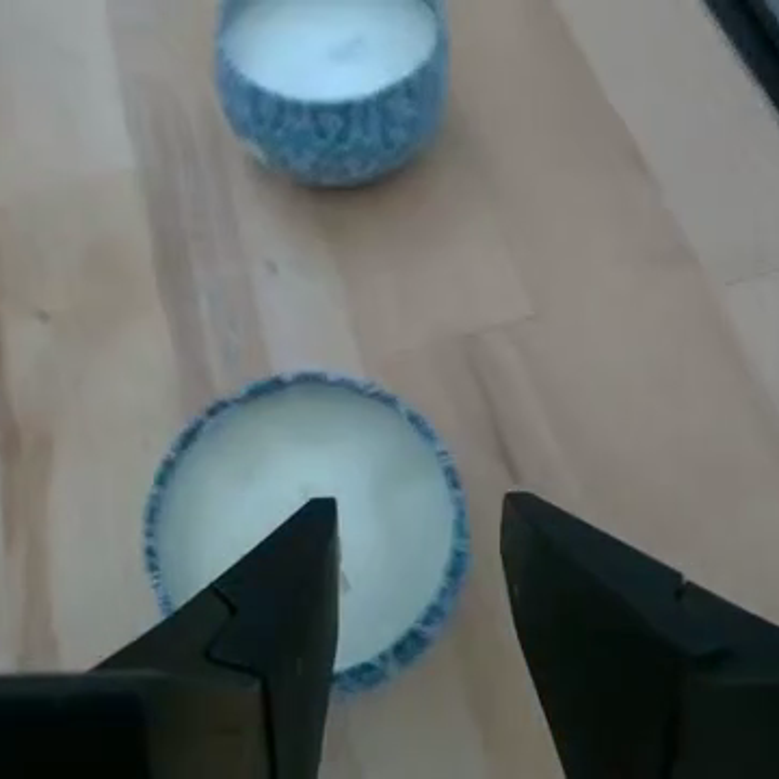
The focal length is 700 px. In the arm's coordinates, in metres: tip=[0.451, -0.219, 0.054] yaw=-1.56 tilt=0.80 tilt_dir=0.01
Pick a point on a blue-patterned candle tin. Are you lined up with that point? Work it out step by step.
Blue-patterned candle tin: at (392, 511)
Spot straight below the gripper: (406, 553)
Gap right in the picture ≈ -0.002 m
Gap up in the picture ≈ 0.008 m
Picture right, in the arm's axes = (cos(yaw), sin(yaw)) = (cos(-1.56), sin(-1.56)) = (0.011, -1.000)
Picture up, in the arm's axes = (-sin(yaw), cos(yaw)) = (1.000, 0.011)
Move = gap right × picture right + gap up × picture up = -0.002 × (0.011, -1.000) + 0.008 × (1.000, 0.011) = (0.008, 0.002) m
Goal = tip + move = (0.451, -0.219) + (0.008, 0.002) = (0.459, -0.217) m
Length of the move = √(0.008² + 0.002²) = 0.008 m
Lined up (within 0.02 m)? 0.008 < 0.02, so yes
